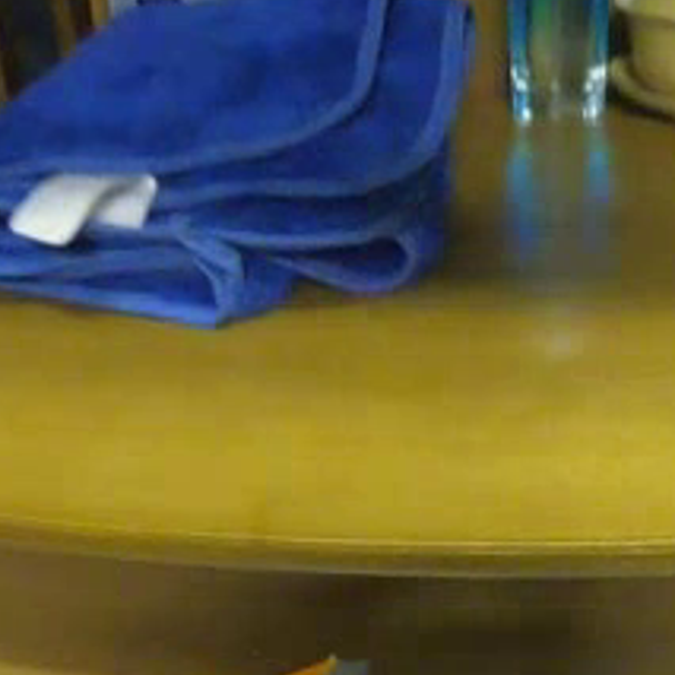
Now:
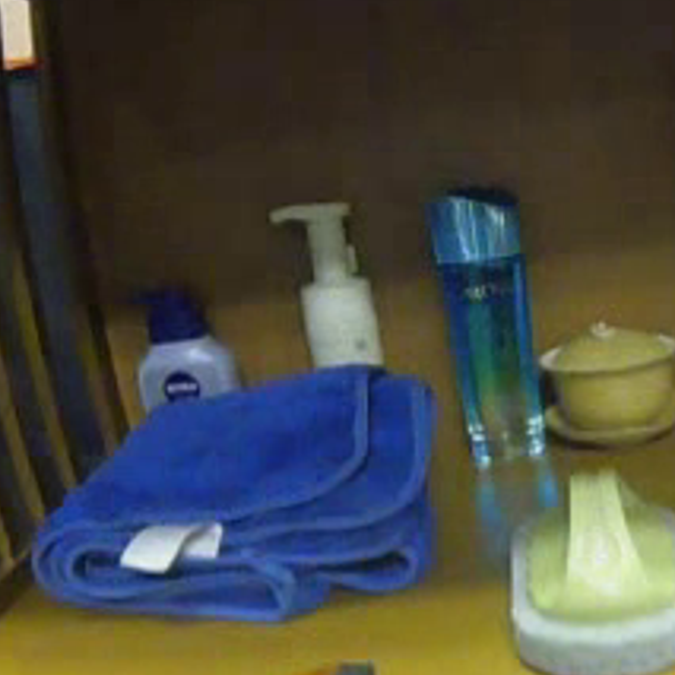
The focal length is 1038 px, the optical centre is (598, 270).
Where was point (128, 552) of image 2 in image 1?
[24, 212]
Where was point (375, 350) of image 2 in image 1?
out of view
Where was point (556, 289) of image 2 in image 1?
out of view
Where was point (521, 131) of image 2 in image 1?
out of view
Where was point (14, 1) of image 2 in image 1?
out of view
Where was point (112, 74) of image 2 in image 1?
out of view
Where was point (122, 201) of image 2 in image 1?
out of view
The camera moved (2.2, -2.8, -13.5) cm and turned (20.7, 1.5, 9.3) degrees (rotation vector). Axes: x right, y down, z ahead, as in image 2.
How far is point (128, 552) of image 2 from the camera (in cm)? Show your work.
Match in image 1: (24, 212)
Lens distortion: too large to triangulate
Depth ≈ 40.4 cm
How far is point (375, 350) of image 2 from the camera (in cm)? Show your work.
Match in image 1: out of view, so can't triangulate
Depth ≈ 64.5 cm
